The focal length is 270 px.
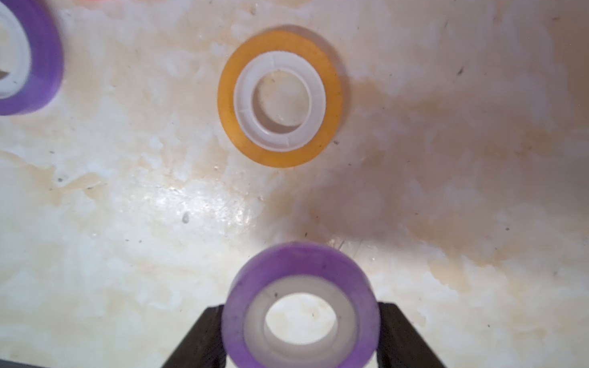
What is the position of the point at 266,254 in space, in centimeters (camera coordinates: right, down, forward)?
(-0.9, 2.1, 8.9)

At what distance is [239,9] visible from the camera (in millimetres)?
116

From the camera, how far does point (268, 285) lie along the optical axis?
0.087 m

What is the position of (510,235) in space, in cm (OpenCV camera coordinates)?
(11.3, 2.5, 14.0)

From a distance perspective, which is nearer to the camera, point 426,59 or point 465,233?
point 426,59

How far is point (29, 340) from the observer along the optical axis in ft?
0.531

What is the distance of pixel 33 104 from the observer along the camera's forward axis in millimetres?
124

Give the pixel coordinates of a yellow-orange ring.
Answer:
[280, 97]

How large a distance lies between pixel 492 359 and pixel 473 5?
0.178 metres

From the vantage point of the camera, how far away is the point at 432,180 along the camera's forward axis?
5.25 inches

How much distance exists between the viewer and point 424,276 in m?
0.147

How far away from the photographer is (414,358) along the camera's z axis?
0.240ft

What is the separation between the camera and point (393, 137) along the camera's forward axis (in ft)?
0.421

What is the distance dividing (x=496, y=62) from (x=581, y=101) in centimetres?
4.5

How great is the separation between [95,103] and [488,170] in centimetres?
19.2
